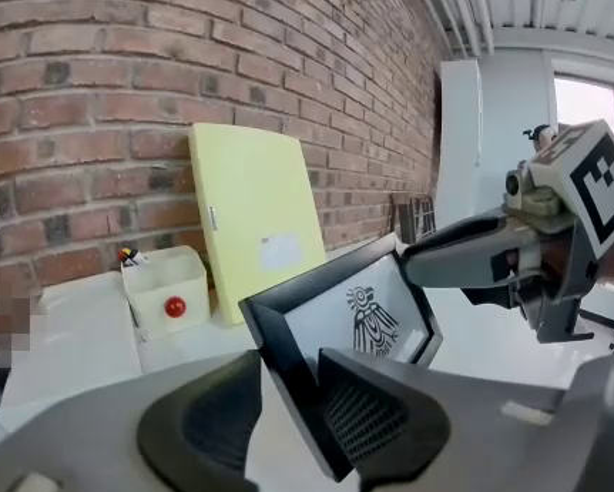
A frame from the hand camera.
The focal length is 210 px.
Of the spot at column 252, row 204 and the spot at column 292, row 307, the camera is closer to the spot at column 292, row 307.
As the crow flies, the spot at column 453, row 351 to the spot at column 224, row 203 is 419 mm.
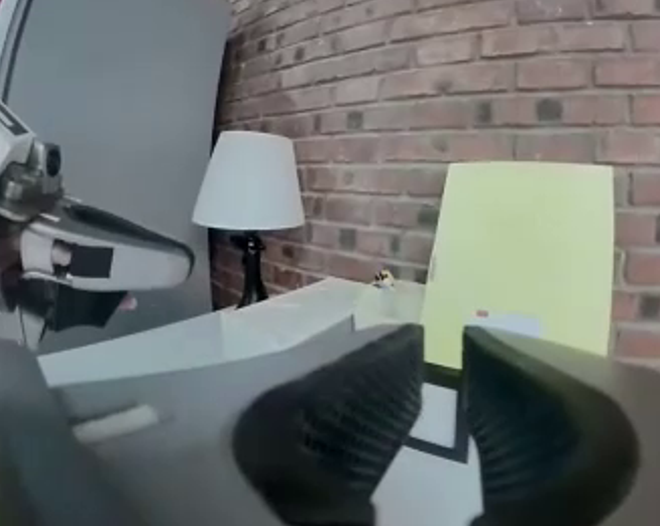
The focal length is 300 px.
Of the spot at column 517, row 19 and the spot at column 398, row 119, the camera is closer to the spot at column 517, row 19.
As the crow flies, the spot at column 517, row 19 to the spot at column 358, row 375 is 531 mm.
